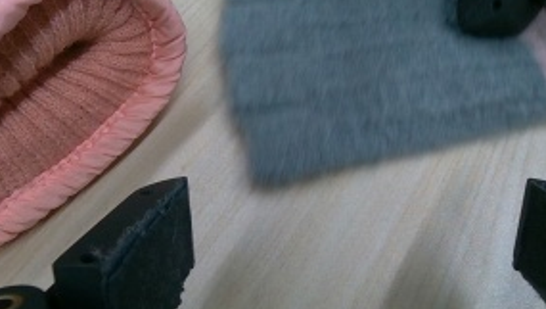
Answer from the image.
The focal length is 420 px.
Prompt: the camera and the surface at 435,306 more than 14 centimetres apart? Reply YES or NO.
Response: NO

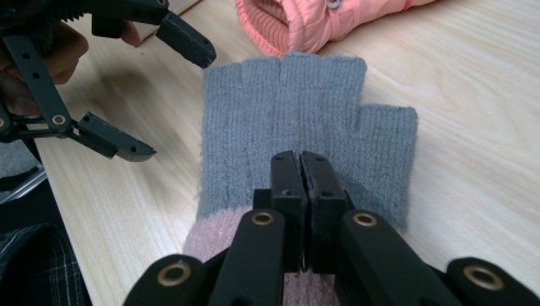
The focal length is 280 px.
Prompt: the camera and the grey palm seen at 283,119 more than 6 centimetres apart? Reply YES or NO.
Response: YES

